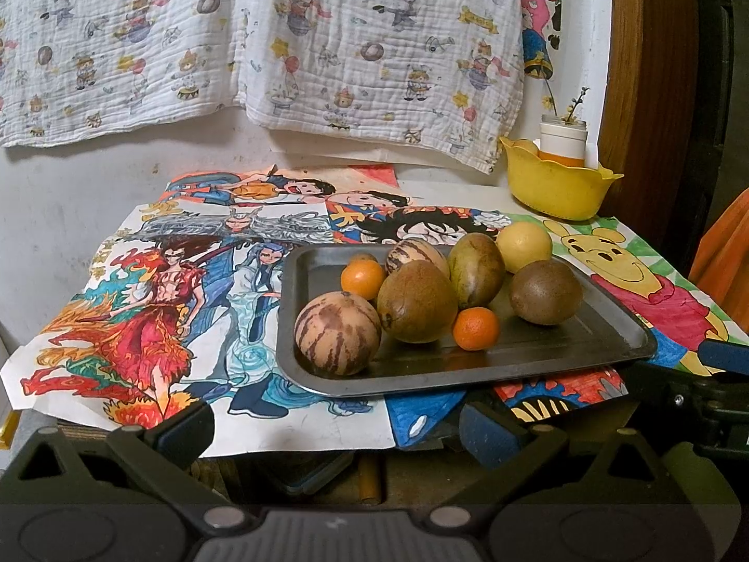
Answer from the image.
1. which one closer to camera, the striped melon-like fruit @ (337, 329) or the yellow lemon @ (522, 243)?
the striped melon-like fruit
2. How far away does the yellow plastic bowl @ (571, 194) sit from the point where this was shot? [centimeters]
about 48.1 centimeters
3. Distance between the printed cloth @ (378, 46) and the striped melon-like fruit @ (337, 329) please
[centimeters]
about 50.2 centimeters
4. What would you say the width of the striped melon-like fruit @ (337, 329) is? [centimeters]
about 4.9 centimeters
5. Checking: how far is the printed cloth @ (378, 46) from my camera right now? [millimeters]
about 486 millimeters
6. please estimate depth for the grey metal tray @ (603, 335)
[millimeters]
about 273 millimeters
